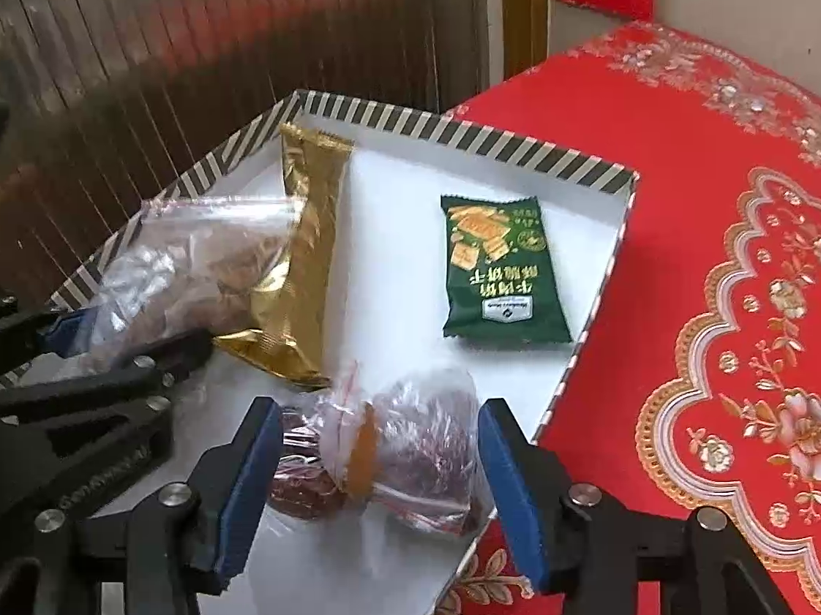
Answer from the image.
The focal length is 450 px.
Does the green packet located at x=500, y=278 span less than 2.8 cm in width?
Nope.
Keeping the red cloth located at x=707, y=226 where it is, which way must the gold packet located at x=288, y=301 be moved to reach it, right or left?
right
Which way across the photo must the gold packet located at x=288, y=301 be dragged so that it reaches the green packet located at x=500, y=278? Answer right or left.
right
